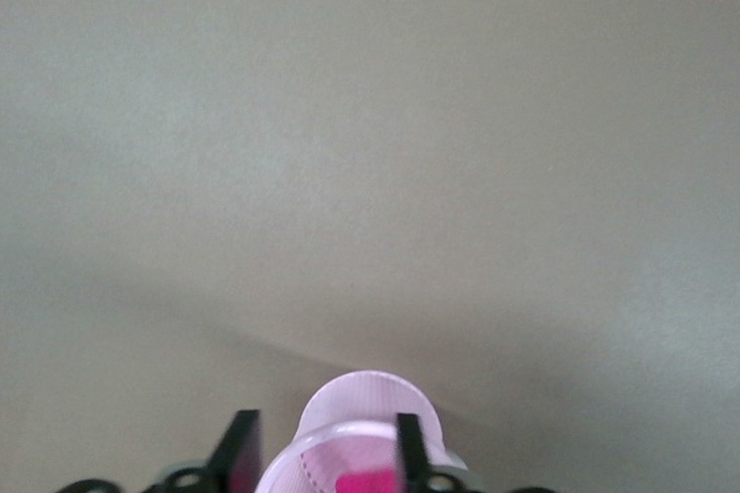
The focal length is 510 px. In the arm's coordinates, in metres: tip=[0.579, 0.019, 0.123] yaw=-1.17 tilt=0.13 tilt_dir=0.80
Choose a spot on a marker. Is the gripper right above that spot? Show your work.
Marker: pixel (368, 484)
Where the gripper would land: (335, 432)
Gap right in the picture ≈ 0.009 m
Gap up in the picture ≈ -0.050 m
Picture right, in the arm's axes = (cos(yaw), sin(yaw)) = (cos(-1.17), sin(-1.17)) = (0.390, -0.921)
Picture up, in the arm's axes = (-sin(yaw), cos(yaw)) = (0.921, 0.390)
Move = gap right × picture right + gap up × picture up = 0.009 × (0.390, -0.921) + (-0.050) × (0.921, 0.390) = (-0.043, -0.028) m
Goal = tip + move = (0.579, 0.019) + (-0.043, -0.028) = (0.536, -0.009) m
Length of the move = √((-0.043)² + (-0.028)²) = 0.051 m
Lined up (within 0.02 m)? 0.051 ≥ 0.02, so no
